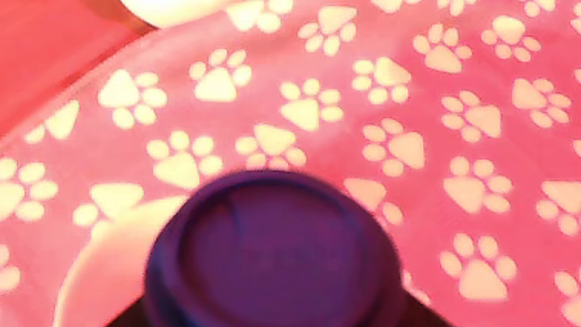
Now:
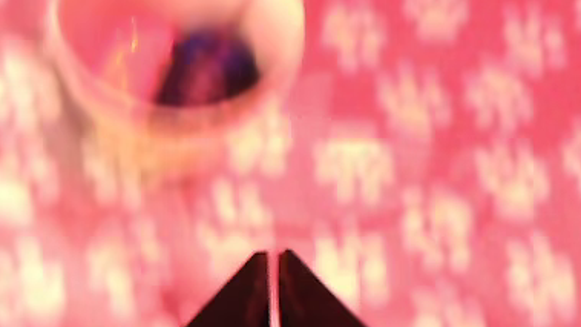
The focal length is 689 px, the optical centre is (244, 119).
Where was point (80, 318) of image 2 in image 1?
out of view
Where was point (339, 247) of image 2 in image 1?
out of view
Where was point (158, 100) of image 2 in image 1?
out of view
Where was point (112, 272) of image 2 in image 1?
out of view
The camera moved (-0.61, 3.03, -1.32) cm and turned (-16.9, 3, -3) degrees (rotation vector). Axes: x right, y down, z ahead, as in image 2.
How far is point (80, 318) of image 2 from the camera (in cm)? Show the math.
Match in image 1: out of view, so can't triangulate
Estimated depth ≈ 25.8 cm
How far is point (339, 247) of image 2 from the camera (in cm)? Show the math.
Match in image 1: out of view, so can't triangulate
Estimated depth ≈ 28.6 cm
